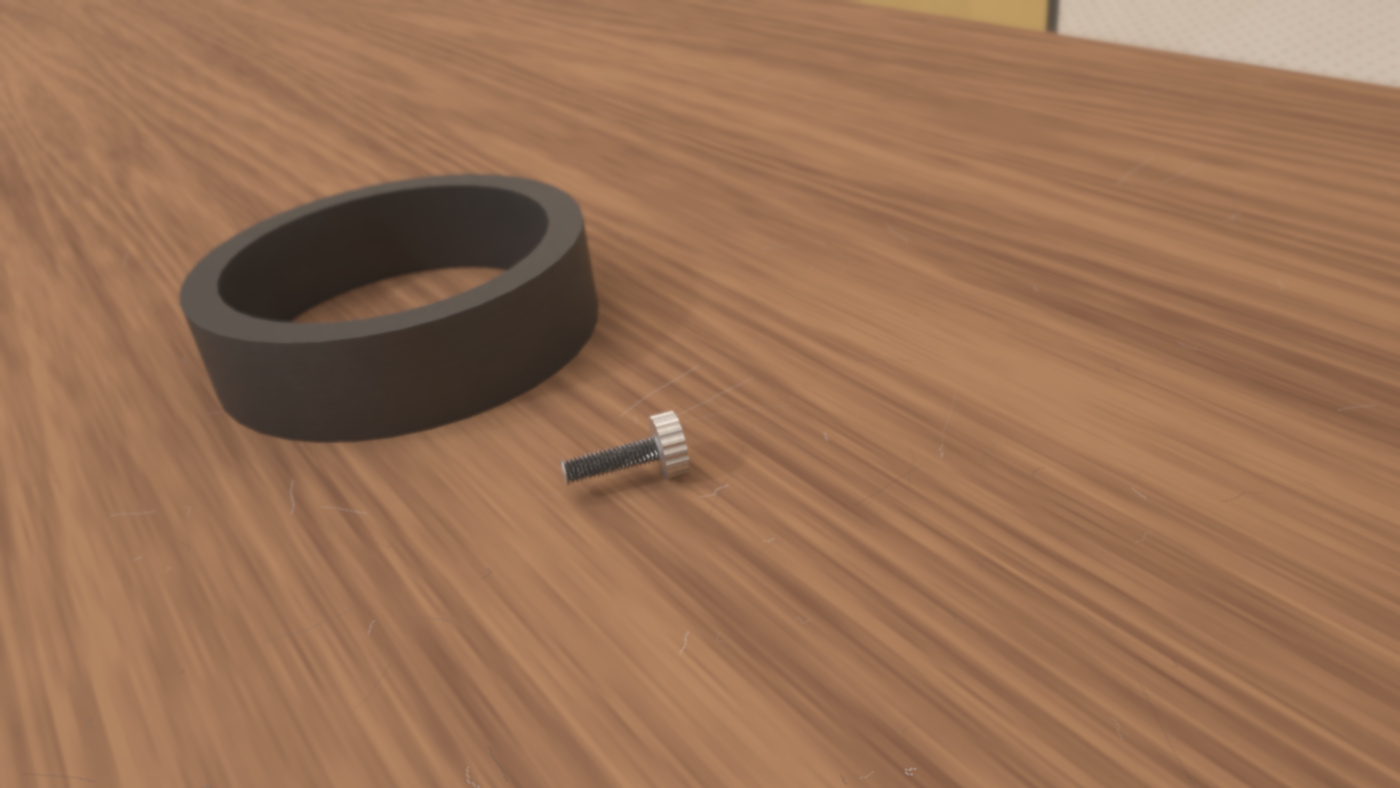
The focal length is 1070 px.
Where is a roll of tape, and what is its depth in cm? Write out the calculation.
Pixel: (403, 350)
Edges: (200, 353), (590, 263)
Apparent size = √((590 − 200)² + (353 − 263)²) = 400 px
Real size ≈ 8.5 cm
Distance = focal length × real size / apparent size = 1070 × 8.5 / 400 = 22.7 cm
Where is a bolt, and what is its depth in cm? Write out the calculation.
Pixel: (636, 453)
Edges: (562, 471), (684, 441)
Apparent size = √((684 − 562)² + (471 − 441)²) = 126 px
Real size ≈ 2.3 cm
Distance = focal length × real size / apparent size = 1070 × 2.3 / 126 = 19.5 cm
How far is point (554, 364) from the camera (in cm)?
23.7
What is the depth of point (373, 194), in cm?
28.1
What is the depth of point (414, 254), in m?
0.291
